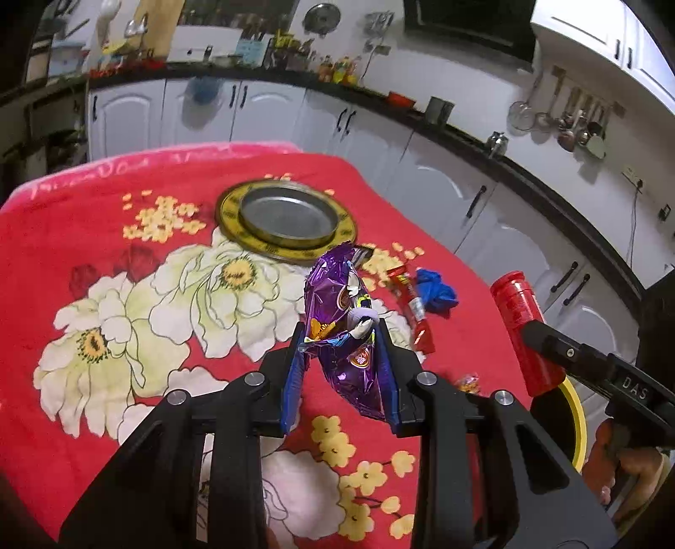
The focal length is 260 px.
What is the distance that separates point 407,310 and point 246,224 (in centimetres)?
21.6

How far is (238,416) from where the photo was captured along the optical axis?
6.1cm

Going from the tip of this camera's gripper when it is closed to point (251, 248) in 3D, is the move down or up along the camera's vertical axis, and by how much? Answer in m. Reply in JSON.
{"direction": "up", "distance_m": 0.057}

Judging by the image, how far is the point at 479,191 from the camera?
74.9 cm

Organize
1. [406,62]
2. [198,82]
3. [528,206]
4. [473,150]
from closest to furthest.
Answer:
[528,206] < [473,150] < [198,82] < [406,62]

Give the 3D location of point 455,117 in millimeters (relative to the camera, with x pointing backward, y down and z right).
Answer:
(-1198, -869, 680)

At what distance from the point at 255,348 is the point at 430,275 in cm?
22.4

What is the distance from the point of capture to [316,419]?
17.3cm

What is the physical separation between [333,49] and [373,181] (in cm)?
146.8

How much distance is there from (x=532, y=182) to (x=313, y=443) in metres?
1.401

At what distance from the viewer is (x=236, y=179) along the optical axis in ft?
1.255

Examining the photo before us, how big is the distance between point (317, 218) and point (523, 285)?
28.2 centimetres

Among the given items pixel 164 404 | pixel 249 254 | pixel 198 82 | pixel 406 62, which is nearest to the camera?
pixel 164 404

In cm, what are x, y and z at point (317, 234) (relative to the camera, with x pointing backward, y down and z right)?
(-33.9, -4.6, -2.6)

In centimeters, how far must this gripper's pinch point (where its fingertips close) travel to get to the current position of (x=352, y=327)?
3.0

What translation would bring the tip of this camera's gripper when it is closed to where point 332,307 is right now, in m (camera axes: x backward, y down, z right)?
(0.020, -0.018, -0.002)

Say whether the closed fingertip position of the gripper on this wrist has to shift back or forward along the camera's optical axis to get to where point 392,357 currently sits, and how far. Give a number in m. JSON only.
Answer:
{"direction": "back", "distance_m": 0.041}

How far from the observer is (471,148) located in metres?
0.727

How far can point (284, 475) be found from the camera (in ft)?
0.434

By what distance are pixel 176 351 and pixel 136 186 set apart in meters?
0.280

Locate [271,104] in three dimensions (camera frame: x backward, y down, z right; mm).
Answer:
(-1245, -946, -379)

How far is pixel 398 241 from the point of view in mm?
394

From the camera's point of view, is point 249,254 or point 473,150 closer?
point 249,254

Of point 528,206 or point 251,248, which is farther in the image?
point 528,206

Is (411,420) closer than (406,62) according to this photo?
Yes

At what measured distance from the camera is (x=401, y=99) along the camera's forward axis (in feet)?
3.220

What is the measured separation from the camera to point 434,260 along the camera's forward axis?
393 mm
